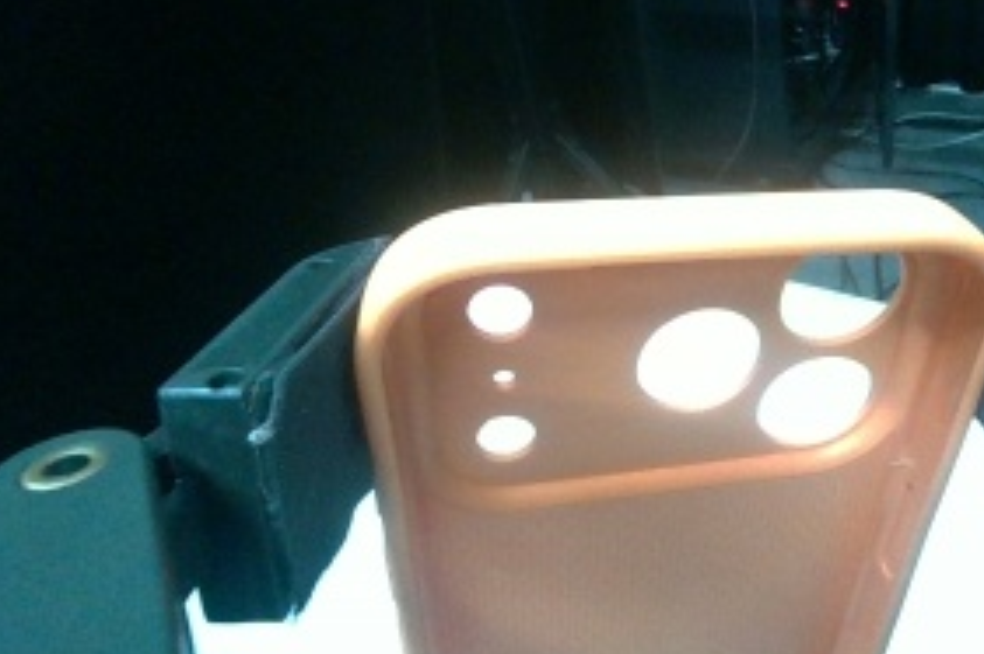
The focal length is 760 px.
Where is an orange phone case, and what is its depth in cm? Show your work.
Pixel: (639, 515)
Endpoints: (370, 436), (969, 422)
Apparent size = sqrt((969 - 370)**2 + (436 - 422)**2) = 599 px
True size ~ 6.7 cm
Distance from the camera = focal length * true size / apparent size = 760 * 6.7 / 599 = 8.5 cm
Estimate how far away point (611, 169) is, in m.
1.699
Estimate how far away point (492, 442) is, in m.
0.088
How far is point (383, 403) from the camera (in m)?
0.077
